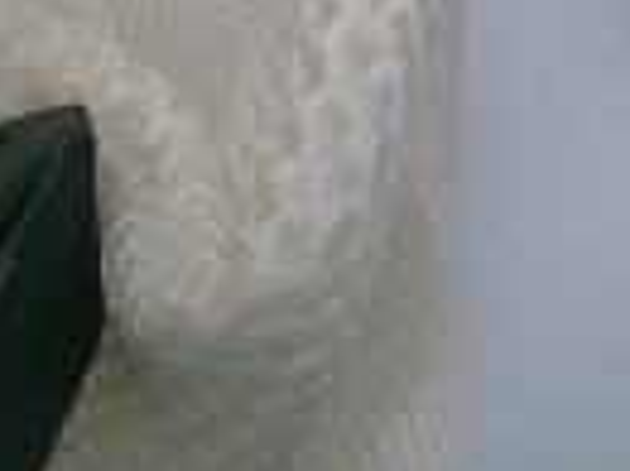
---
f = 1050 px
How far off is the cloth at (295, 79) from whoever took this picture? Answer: Close to 0.103 m.
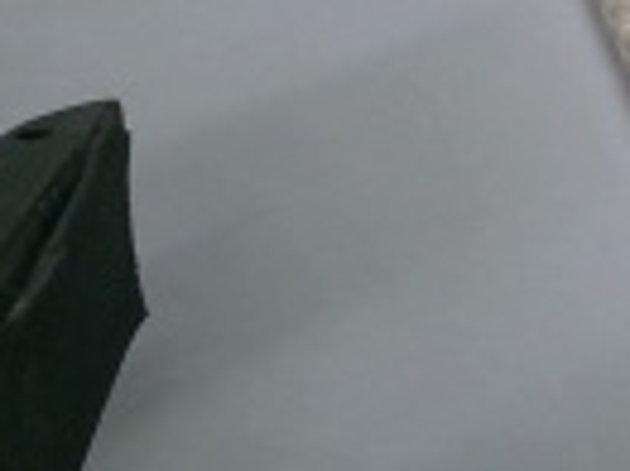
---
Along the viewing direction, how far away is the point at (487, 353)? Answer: Roughly 0.147 m.
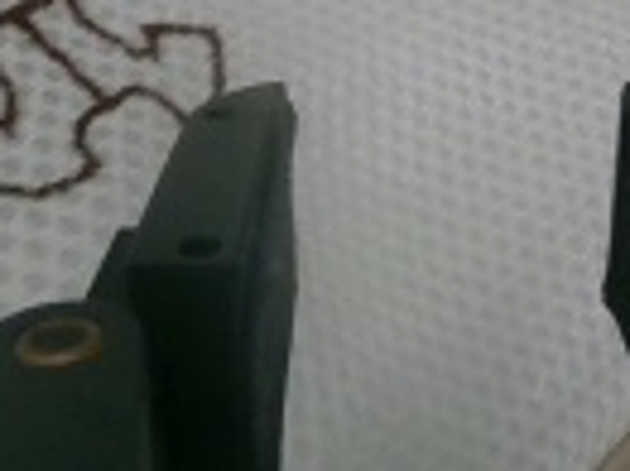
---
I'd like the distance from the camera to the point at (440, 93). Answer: 0.177 m from the camera.
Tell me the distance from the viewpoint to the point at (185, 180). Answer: About 0.089 m.
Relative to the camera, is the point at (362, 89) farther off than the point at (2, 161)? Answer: Yes
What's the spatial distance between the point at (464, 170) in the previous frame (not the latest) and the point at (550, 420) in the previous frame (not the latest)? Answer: Just about 0.037 m.
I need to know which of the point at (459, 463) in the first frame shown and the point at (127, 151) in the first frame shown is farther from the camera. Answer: I think the point at (459, 463) in the first frame shown.
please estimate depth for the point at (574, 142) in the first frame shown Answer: Close to 0.269 m.
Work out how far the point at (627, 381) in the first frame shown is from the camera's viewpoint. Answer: Estimated at 0.244 m.
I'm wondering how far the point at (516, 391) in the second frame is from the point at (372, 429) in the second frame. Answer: That's roughly 0.022 m.
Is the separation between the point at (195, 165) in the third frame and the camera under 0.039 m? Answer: No
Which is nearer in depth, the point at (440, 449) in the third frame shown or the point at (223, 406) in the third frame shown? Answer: The point at (223, 406) in the third frame shown is the nearer one.
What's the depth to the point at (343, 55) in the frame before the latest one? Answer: The camera is 0.155 m from the point at (343, 55) in the frame before the latest one.
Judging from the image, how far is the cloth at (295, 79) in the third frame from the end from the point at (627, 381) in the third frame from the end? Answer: Looks like 0.167 m.
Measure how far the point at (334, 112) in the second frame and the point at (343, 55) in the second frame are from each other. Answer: That's roughly 0.010 m.
